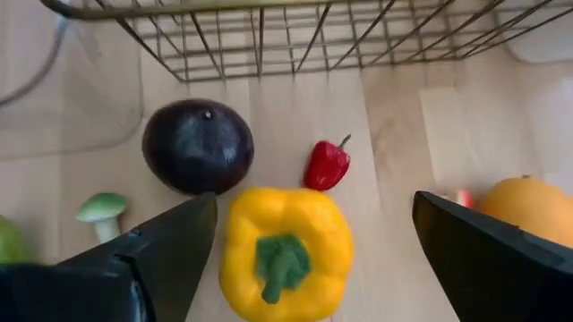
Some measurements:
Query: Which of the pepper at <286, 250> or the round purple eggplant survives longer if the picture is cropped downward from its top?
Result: the pepper
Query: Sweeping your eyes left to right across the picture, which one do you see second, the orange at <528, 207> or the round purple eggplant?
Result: the orange
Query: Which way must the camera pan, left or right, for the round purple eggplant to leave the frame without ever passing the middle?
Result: right
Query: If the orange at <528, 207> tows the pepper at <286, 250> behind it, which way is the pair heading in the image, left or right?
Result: right
